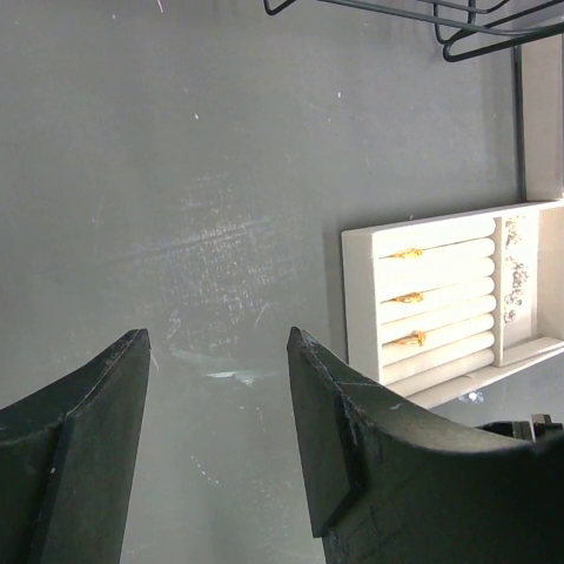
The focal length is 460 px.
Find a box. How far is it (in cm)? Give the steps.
Position in the image: (457, 300)
Opposite edges: (449, 216), (476, 388)
Span in pixels = sqrt((476 - 449)^2 + (388 - 216)^2) = 174 px
Real span ≈ 13.6 cm
Distance from the camera = focal length * real span / span in pixels = 460 * 13.6 / 174 = 36.0 cm
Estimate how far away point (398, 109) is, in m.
0.323
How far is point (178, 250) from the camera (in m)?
0.260
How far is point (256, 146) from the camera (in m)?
0.275
